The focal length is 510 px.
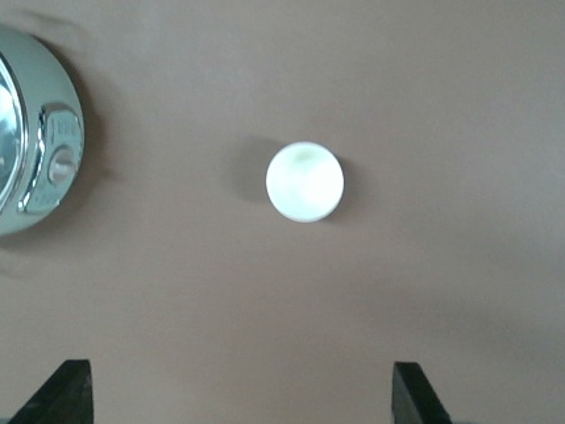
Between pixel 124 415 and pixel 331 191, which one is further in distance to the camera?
pixel 124 415

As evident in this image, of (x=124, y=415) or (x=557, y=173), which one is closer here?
(x=557, y=173)

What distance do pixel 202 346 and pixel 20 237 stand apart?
26.6cm

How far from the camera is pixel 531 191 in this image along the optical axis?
22.73 inches

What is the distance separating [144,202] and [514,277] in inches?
17.45

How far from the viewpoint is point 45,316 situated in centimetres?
64.6

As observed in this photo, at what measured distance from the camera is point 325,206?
515 mm

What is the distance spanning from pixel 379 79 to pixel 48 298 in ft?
1.60

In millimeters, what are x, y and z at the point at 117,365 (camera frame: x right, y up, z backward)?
(-209, -194, -647)

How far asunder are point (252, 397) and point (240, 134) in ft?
1.06

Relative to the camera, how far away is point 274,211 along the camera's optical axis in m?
0.60

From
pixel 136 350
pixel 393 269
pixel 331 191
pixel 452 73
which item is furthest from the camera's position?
pixel 136 350

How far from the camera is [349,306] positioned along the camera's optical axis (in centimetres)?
61.3

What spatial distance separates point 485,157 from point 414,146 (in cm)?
8.0

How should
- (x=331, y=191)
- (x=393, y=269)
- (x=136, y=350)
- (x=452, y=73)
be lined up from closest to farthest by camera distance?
(x=331, y=191) → (x=452, y=73) → (x=393, y=269) → (x=136, y=350)

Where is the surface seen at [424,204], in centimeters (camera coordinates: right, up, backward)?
(16.3, 0.8, -58.9)

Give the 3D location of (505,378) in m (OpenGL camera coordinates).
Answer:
(0.263, -0.197, -0.610)

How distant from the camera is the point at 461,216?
1.927ft

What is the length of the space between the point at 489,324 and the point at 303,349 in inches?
8.67

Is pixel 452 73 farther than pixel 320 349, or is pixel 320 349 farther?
pixel 320 349

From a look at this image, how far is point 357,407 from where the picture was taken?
0.63 meters

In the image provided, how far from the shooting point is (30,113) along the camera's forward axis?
482 millimetres

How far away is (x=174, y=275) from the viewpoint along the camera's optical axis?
62.4cm
